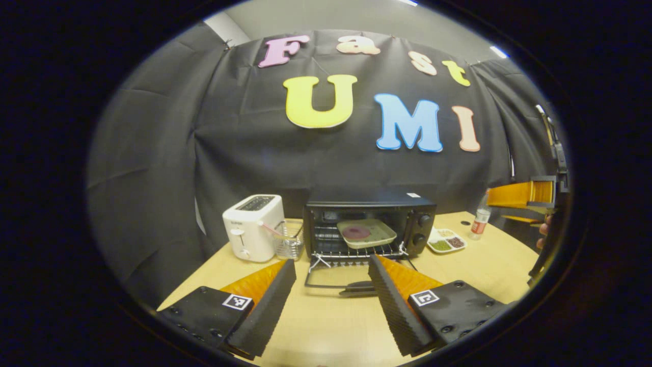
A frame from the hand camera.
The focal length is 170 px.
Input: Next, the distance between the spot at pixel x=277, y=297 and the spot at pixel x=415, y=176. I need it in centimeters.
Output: Roughly 76.7 centimetres.
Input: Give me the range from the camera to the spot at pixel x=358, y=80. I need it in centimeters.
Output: Roughly 63.9 centimetres.
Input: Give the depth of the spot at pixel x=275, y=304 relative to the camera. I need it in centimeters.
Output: Roughly 7.6 centimetres.
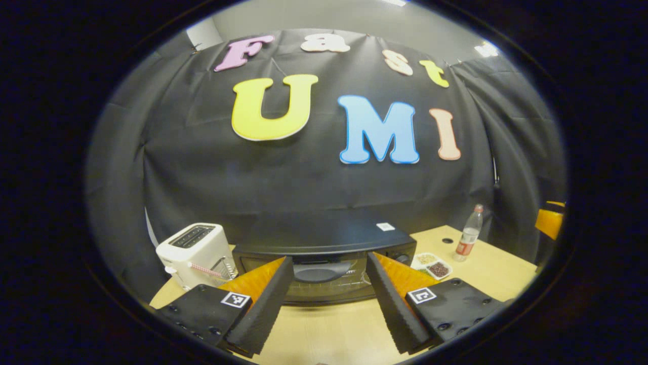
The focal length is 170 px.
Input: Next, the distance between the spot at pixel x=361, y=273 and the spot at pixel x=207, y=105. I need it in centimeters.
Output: Roughly 84.7 centimetres.
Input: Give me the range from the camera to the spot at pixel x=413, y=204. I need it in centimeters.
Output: Roughly 62.3 centimetres.
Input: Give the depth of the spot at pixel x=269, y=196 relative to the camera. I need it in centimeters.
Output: Roughly 55.5 centimetres.
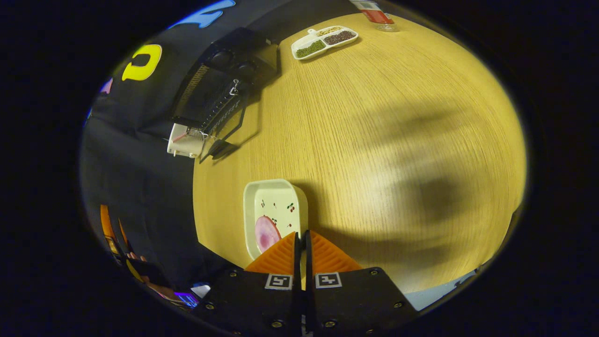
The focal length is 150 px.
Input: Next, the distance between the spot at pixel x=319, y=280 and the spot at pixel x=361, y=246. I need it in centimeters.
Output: Roughly 9.8 centimetres.
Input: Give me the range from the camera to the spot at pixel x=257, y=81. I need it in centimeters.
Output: Roughly 27.0 centimetres.
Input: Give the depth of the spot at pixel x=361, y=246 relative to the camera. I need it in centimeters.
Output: Roughly 13.7 centimetres.
